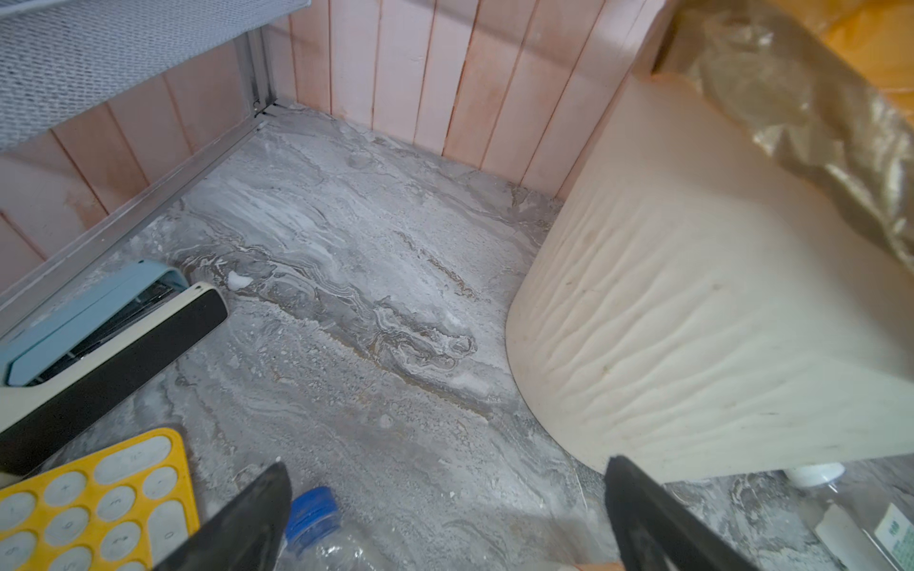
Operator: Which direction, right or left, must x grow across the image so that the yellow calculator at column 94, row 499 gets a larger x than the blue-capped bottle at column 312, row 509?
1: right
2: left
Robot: 2
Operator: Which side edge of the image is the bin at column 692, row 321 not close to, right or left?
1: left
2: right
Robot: 1
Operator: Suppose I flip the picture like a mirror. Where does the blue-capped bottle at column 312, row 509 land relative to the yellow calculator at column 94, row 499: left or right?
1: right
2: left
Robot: 2
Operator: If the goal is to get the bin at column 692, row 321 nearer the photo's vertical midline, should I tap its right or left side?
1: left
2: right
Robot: 2
